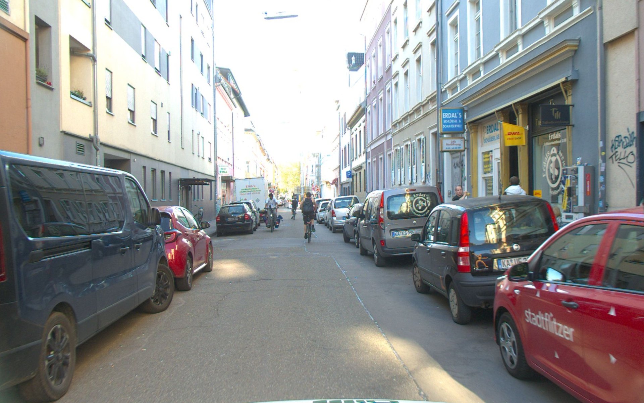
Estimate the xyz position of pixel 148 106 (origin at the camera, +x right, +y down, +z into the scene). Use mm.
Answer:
(-7753, -3787, 23431)

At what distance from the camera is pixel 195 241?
1035 cm

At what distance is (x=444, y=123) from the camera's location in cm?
1704

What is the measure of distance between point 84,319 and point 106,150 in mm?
14273

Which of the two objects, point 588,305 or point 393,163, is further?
point 393,163

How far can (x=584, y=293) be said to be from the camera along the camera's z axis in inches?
145

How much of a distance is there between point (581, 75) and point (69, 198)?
9396 mm

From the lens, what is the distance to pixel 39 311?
397 cm

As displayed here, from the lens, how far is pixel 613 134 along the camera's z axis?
9449mm

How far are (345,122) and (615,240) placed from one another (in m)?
53.5

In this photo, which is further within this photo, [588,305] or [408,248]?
[408,248]

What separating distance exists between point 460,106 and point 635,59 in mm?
9241

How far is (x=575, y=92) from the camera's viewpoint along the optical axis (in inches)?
421

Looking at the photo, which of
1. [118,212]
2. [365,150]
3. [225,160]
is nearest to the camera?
[118,212]

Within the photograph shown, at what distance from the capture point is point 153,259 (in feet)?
24.1

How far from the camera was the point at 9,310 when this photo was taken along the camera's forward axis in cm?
365

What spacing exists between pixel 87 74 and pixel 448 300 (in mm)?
13553

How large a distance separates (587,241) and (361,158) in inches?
1598

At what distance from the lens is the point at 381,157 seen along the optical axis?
3462 cm

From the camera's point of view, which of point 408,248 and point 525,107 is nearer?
point 408,248

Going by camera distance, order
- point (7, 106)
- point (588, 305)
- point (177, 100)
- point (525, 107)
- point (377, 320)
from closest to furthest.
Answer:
1. point (588, 305)
2. point (377, 320)
3. point (7, 106)
4. point (525, 107)
5. point (177, 100)

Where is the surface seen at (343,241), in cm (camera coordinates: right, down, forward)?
(60, 156, 2038)

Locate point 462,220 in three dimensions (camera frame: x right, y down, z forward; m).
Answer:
(1.76, 0.27, 7.04)
